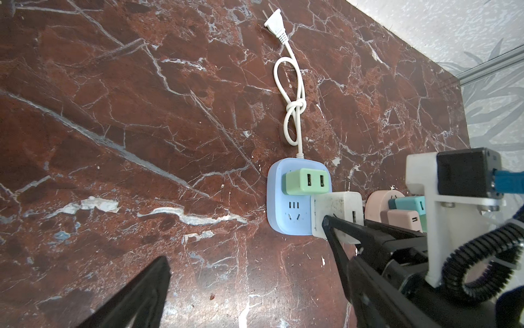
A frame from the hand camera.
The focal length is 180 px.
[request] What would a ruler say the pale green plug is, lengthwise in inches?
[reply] 2.1 inches.
